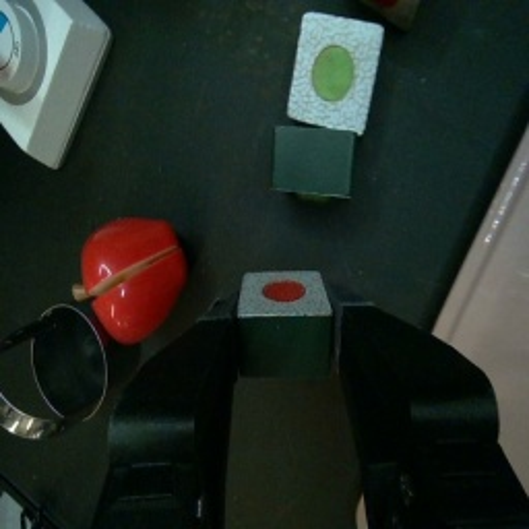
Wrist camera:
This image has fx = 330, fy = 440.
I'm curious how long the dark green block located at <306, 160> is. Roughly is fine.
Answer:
It's 35mm long.
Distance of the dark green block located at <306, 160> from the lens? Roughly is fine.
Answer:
The depth is 150mm.
